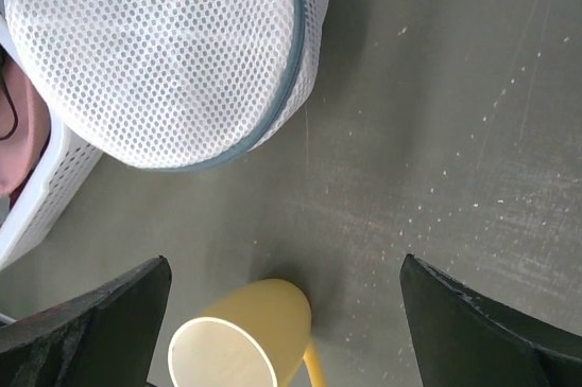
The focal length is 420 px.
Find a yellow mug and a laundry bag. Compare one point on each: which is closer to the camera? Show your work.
Yellow mug: at (235, 358), depth ≈ 30.3 cm
Laundry bag: at (173, 57), depth ≈ 22.2 cm
Depths: 22.2 < 30.3
Answer: laundry bag
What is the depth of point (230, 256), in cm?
36.9
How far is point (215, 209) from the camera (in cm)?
36.5
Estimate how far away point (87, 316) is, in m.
0.09
